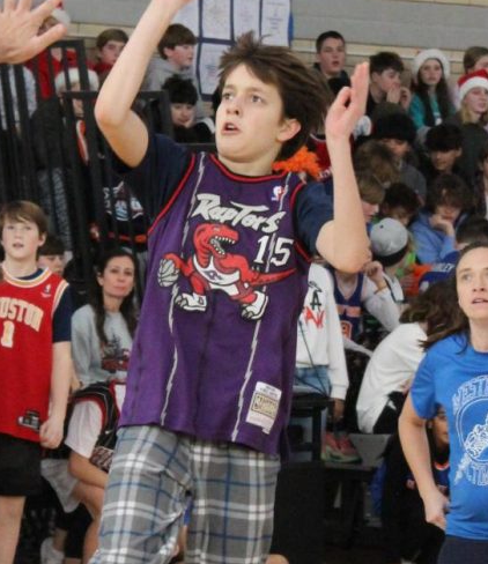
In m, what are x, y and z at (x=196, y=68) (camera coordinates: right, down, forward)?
(-0.35, -1.54, 27.87)

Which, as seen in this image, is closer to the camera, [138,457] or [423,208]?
[138,457]

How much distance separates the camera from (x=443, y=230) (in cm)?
2487

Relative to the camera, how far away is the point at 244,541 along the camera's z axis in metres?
8.33

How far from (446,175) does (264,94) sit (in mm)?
16814

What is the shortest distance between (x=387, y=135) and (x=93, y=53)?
2046mm

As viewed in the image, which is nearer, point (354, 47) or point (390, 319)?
point (390, 319)

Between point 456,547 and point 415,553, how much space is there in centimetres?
1120

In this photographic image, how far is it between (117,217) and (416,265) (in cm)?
233

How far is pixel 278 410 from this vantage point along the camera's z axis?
8.37 metres

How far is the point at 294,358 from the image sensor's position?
8571mm

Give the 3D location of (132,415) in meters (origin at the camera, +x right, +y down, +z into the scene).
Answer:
(-0.24, 0.29, 8.43)

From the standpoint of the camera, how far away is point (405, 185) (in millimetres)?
24307

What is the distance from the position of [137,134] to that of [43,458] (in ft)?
37.4

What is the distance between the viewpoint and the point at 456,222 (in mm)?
25053

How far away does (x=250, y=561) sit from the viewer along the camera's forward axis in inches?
329

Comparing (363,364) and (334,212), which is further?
(363,364)

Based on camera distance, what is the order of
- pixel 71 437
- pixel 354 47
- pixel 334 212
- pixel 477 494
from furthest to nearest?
pixel 354 47 > pixel 71 437 > pixel 477 494 > pixel 334 212

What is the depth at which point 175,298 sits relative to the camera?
8.46 metres

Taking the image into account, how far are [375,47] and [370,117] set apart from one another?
2.78 metres

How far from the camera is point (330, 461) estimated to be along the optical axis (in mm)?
22220

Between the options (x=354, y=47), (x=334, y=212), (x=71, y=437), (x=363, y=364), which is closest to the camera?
(x=334, y=212)

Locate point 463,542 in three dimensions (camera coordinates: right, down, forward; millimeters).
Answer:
(622, 739, 10899)
